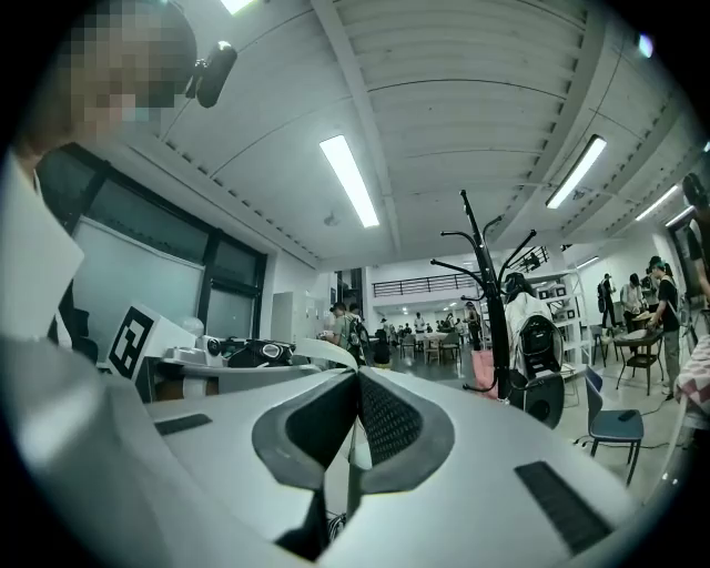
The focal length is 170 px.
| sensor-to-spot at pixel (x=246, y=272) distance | 8.1 feet. |
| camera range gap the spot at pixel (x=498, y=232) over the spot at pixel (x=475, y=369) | 2.0 feet. |
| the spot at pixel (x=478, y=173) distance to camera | 4.9 feet. |
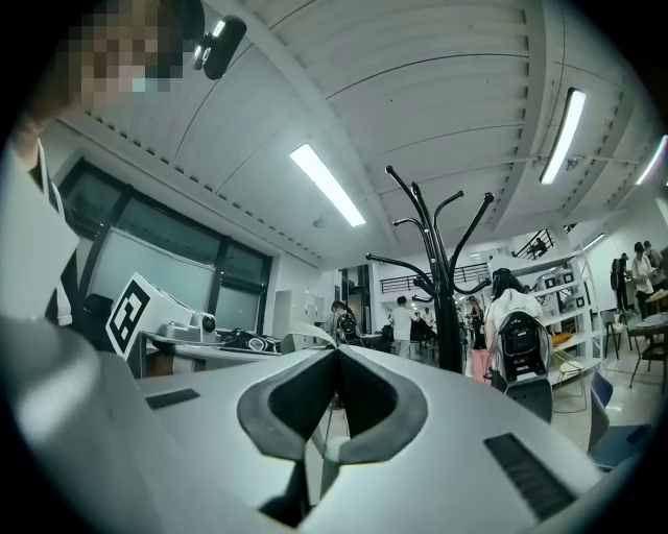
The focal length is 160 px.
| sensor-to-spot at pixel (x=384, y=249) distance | 10.1 feet. |
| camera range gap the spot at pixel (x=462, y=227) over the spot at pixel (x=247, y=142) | 3.9 feet. |
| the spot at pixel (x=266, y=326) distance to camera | 8.2 feet. |
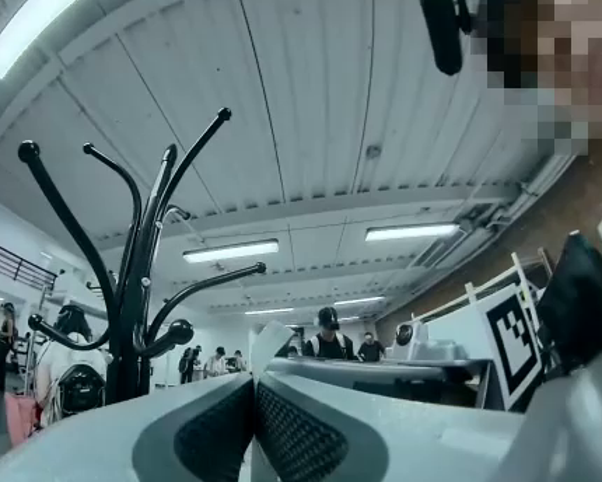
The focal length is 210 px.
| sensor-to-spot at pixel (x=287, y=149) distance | 5.7 feet. |
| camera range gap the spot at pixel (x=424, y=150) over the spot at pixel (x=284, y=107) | 1.6 feet. |
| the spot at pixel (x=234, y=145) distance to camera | 5.3 feet. |
